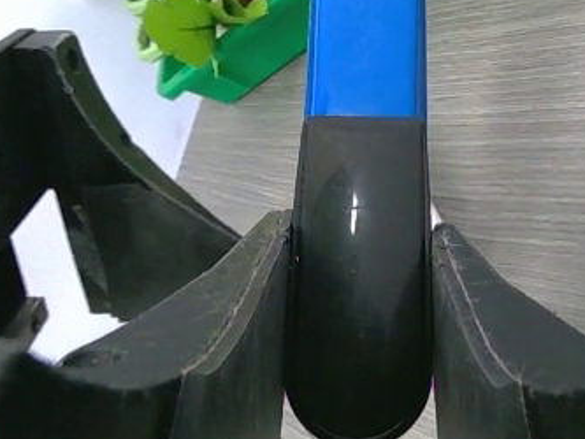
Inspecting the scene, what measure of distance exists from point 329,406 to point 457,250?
36 mm

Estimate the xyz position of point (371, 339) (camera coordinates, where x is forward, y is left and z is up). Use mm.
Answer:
(127, -15, -22)

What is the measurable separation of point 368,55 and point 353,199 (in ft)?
0.11

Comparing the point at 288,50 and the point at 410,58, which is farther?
the point at 288,50

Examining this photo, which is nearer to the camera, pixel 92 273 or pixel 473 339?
pixel 473 339

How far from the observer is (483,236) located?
338 millimetres

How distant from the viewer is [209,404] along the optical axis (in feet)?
0.26

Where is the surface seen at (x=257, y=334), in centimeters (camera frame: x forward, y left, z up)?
(10.4, 0.5, -1.7)

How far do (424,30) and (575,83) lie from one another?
204 mm

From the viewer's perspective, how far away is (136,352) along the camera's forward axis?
0.08 m

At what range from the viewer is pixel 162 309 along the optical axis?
0.10m

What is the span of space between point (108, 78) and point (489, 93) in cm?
41.1

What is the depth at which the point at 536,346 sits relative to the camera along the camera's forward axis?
8.0 centimetres

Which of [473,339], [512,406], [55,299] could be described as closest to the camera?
[512,406]

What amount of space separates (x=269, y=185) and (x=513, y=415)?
1.480 feet

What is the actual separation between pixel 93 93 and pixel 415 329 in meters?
0.14

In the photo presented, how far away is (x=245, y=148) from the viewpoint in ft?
1.83

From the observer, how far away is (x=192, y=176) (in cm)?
61.8

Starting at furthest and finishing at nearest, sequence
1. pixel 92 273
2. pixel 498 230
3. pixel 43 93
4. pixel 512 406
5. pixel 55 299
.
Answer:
pixel 55 299, pixel 498 230, pixel 92 273, pixel 43 93, pixel 512 406

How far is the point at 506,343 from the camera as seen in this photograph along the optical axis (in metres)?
0.08

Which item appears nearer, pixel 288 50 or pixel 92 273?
pixel 92 273

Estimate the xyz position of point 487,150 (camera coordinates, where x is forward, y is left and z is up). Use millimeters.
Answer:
(351, -102, 36)

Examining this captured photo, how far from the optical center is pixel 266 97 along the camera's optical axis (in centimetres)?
55.3
